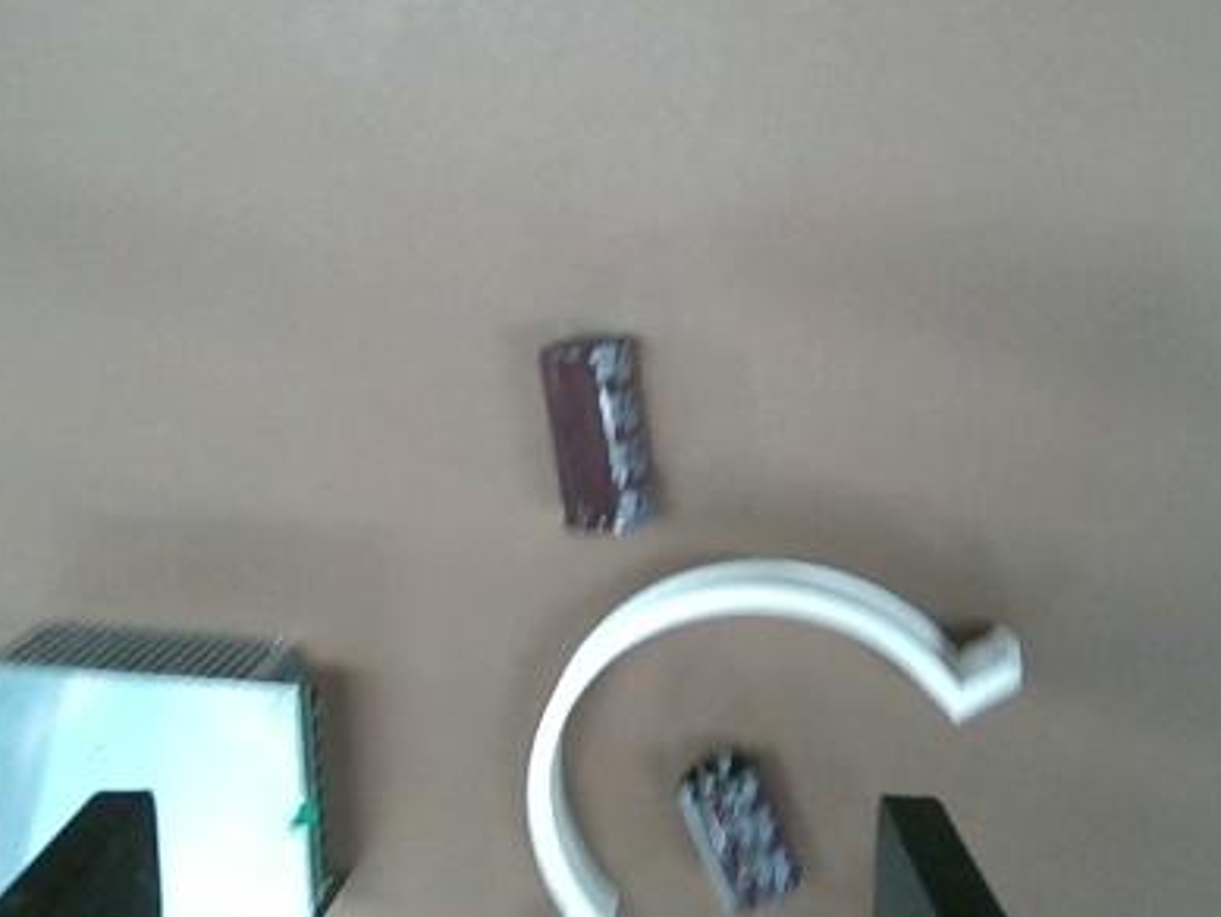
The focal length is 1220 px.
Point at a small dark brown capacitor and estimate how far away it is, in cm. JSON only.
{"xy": [601, 431], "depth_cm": 39.0}
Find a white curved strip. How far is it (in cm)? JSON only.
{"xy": [635, 626], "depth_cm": 40.7}
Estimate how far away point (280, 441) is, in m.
0.435
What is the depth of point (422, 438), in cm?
42.7
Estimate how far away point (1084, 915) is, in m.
0.426
